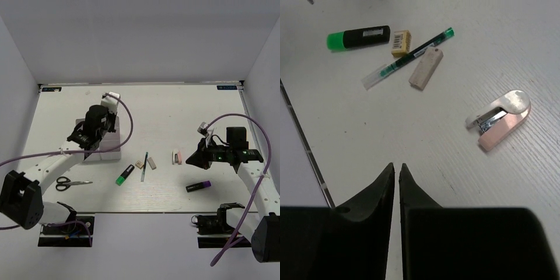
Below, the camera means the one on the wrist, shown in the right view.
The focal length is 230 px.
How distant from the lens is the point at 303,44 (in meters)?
0.40

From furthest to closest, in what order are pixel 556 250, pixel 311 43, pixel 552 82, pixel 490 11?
pixel 311 43
pixel 490 11
pixel 552 82
pixel 556 250

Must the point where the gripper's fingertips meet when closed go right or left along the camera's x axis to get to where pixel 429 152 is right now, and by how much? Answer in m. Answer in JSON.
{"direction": "right", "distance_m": 0.027}

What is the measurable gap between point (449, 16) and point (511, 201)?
0.25m

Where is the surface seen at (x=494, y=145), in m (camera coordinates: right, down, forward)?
(0.080, 0.006, 0.250)

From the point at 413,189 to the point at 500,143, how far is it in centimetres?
18.5

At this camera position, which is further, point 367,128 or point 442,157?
point 367,128

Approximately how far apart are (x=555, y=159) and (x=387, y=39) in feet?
0.87

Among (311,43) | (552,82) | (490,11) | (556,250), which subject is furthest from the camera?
(311,43)

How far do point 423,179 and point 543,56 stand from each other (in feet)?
0.64

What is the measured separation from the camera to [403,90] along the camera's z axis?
312 millimetres

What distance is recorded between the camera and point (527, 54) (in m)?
0.27

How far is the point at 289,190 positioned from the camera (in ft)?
1.14

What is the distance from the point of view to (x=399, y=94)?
0.31m

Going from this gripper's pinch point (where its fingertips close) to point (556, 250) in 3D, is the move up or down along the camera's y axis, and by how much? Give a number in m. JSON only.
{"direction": "down", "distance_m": 0.088}

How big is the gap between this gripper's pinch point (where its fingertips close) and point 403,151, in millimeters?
149

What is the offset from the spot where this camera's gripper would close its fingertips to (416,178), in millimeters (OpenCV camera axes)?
(11, 29, 137)

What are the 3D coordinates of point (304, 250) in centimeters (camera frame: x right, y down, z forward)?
(-1.5, 1.5, 2.9)

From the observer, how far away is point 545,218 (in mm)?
234

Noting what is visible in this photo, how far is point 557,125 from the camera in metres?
0.24

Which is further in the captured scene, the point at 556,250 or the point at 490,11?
the point at 490,11

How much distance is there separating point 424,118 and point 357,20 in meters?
0.21

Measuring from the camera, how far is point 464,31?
297 mm

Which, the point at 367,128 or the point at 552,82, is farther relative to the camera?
the point at 367,128

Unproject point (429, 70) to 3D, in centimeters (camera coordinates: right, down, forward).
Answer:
(1.2, -8.9, 29.3)

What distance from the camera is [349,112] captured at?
33.7cm

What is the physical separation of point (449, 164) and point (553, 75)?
0.491 ft
